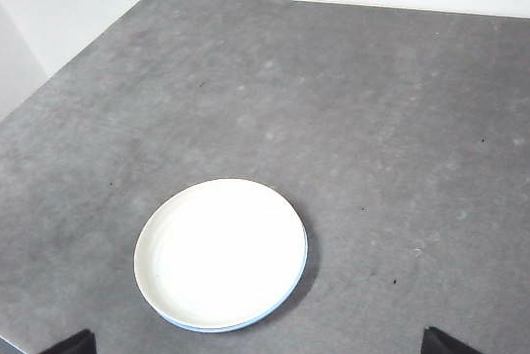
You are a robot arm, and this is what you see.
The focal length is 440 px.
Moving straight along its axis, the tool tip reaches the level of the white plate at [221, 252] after 39.1 cm.
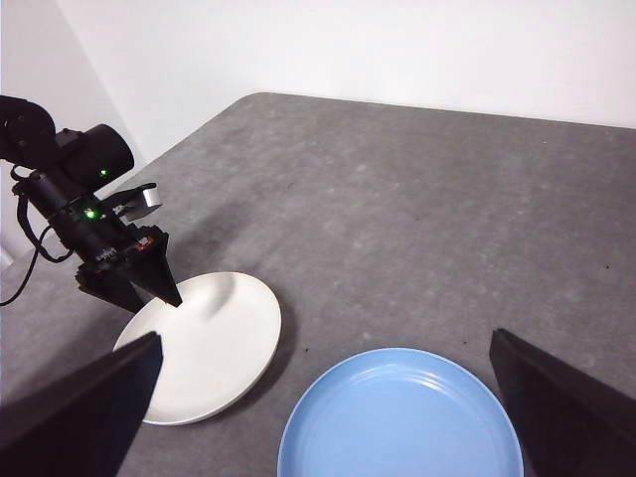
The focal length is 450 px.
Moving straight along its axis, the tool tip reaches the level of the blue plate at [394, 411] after 22.5 cm.
